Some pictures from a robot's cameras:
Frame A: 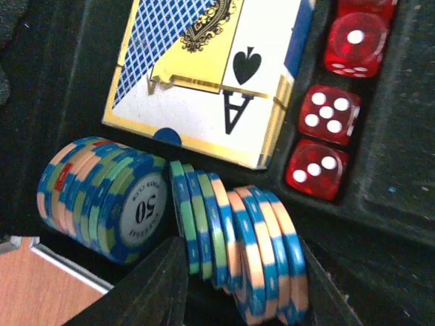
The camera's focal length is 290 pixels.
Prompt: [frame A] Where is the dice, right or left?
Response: Right.

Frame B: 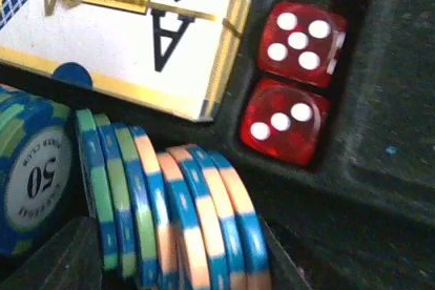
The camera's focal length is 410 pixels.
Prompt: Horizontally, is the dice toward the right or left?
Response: Right.

